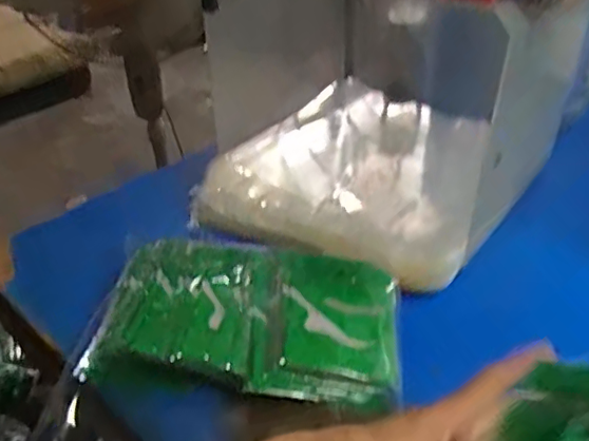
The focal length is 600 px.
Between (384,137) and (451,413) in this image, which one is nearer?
(451,413)

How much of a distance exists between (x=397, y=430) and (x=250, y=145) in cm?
53.3

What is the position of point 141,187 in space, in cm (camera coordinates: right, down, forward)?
(-21.9, -4.8, 86.7)

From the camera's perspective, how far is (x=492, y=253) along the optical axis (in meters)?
0.675

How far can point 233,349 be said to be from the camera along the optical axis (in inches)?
21.31

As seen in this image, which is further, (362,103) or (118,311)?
(362,103)

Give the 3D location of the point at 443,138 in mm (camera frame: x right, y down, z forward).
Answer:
(225, -123, 908)

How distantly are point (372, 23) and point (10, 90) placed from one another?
2211 millimetres

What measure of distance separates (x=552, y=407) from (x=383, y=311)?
269 millimetres

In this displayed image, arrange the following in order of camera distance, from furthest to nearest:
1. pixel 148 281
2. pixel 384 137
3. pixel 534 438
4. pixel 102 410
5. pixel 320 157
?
pixel 384 137
pixel 320 157
pixel 148 281
pixel 102 410
pixel 534 438

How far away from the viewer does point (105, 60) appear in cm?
246.1

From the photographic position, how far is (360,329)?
1.822ft

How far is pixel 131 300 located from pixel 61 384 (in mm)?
96

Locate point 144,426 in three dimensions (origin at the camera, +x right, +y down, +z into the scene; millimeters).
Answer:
(-130, 178, 521)

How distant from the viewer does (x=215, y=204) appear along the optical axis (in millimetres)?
727

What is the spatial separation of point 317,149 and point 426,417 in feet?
1.708

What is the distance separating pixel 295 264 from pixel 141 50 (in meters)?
0.921

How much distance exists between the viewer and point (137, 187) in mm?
866

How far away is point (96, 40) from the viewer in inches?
95.08

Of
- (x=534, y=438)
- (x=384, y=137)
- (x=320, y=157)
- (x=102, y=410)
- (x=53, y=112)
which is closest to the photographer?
(x=534, y=438)

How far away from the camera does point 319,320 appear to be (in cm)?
55.2

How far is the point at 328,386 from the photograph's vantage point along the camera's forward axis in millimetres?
518

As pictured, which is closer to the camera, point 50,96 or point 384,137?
point 384,137
